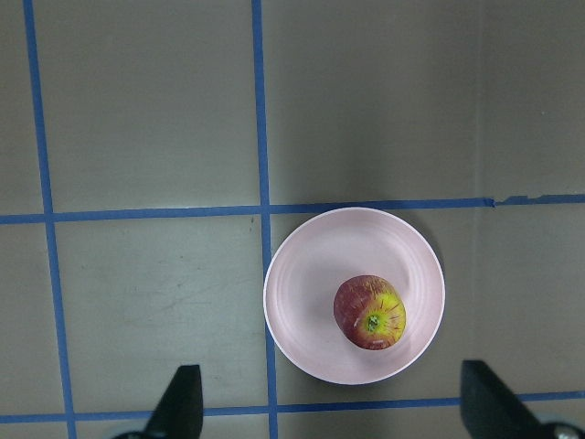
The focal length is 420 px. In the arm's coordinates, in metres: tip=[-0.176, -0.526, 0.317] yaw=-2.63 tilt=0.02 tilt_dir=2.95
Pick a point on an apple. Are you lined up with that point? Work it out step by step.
Apple: at (368, 306)
Where the gripper would land: (301, 240)
Gap right in the picture ≈ 0.063 m
Gap up in the picture ≈ -0.057 m
Picture right, in the arm's axes = (cos(yaw), sin(yaw)) = (cos(-2.63), sin(-2.63)) = (-0.872, -0.490)
Picture up, in the arm's axes = (-sin(yaw), cos(yaw)) = (0.490, -0.872)
Move = gap right · picture right + gap up · picture up = 0.063 · (-0.872, -0.490) + (-0.057) · (0.490, -0.872) = (-0.083, 0.019) m
Goal = tip + move = (-0.176, -0.526) + (-0.083, 0.019) = (-0.259, -0.507) m
Distance to move = √((-0.083)² + 0.019²) = 0.085 m
Lined up (within 0.02 m)? 0.085 ≥ 0.02, so no
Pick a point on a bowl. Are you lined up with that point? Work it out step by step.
Bowl: at (342, 244)
Where the gripper would land: (301, 240)
Gap right in the picture ≈ 0.045 m
Gap up in the picture ≈ -0.007 m
Picture right, in the arm's axes = (cos(yaw), sin(yaw)) = (cos(-2.63), sin(-2.63)) = (-0.872, -0.490)
Picture up, in the arm's axes = (-sin(yaw), cos(yaw)) = (0.490, -0.872)
Move = gap right · picture right + gap up · picture up = 0.045 · (-0.872, -0.490) + (-0.007) · (0.490, -0.872) = (-0.043, -0.016) m
Goal = tip + move = (-0.176, -0.526) + (-0.043, -0.016) = (-0.219, -0.542) m
Distance to move = √((-0.043)² + (-0.016)²) = 0.046 m
Lined up (within 0.02 m)? 0.046 ≥ 0.02, so no
